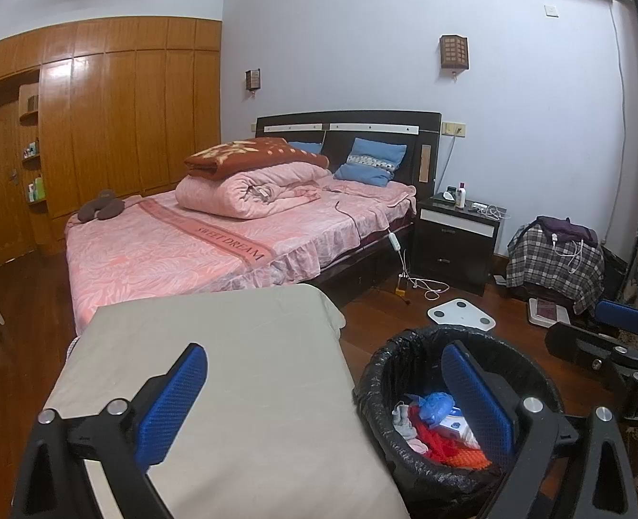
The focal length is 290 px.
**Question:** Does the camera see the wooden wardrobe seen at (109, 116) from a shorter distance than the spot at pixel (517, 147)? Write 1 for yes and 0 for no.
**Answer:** 0

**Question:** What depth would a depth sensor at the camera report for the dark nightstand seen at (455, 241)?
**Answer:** I'd estimate 1.52 m.

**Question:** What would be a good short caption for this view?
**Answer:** Bedroom seen past robot grippers

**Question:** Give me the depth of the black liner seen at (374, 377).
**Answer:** It's about 0.39 m away.

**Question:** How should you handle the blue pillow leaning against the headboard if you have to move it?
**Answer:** Pinch a good fold of its soft fabric and lift it gently, since it will squash and sag.

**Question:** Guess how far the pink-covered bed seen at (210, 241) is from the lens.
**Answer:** About 1.11 m.

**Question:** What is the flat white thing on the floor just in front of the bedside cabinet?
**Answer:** It looks like a white bathroom scale with rounded corners.

